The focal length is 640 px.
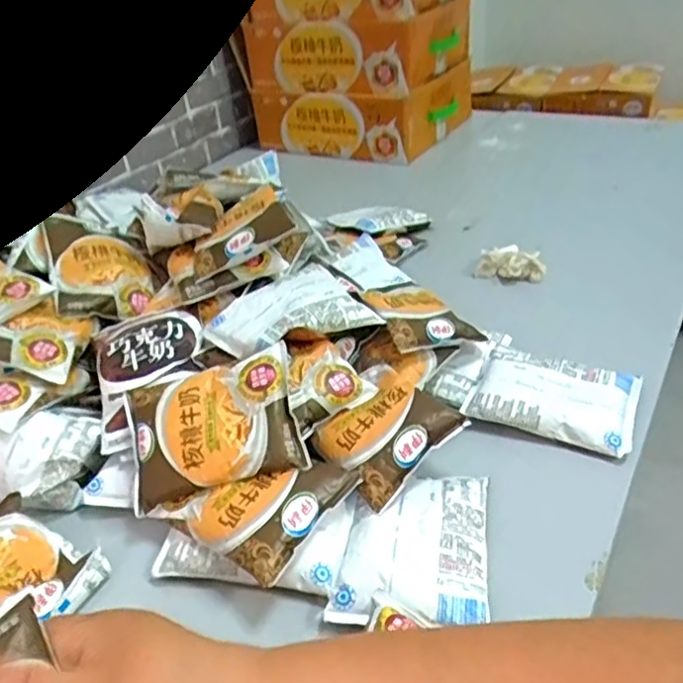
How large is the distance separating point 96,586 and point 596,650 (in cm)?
30.9

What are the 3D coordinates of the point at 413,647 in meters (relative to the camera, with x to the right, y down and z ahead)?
(0.033, 0.139, 0.288)

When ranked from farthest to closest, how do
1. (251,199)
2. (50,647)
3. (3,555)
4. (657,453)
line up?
(657,453) → (251,199) → (3,555) → (50,647)

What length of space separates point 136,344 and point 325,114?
0.662 m

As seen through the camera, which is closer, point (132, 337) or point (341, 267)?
point (132, 337)

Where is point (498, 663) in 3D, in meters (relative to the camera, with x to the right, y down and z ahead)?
(0.070, 0.144, 0.283)

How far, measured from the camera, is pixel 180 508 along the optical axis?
1.455 ft

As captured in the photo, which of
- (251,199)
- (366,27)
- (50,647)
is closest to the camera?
(50,647)

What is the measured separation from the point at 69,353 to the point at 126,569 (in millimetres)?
183

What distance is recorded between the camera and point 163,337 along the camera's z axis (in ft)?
1.731

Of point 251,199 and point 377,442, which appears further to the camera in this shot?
point 251,199

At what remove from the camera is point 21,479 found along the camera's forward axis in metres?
0.468

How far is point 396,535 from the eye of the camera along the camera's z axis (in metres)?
0.412

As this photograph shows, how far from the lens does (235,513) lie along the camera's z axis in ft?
1.372

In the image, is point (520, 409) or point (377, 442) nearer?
point (377, 442)

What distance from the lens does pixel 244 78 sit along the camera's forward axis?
110.4 centimetres

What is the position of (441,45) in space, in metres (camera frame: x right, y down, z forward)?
(0.165, -0.486, 1.042)

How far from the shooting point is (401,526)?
41.7 centimetres

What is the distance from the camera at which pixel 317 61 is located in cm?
101.7

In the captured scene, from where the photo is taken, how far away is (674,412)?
1639 mm

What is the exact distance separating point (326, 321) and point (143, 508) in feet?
0.631

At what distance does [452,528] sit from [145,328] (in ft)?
0.980

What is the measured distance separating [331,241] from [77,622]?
53.9 cm
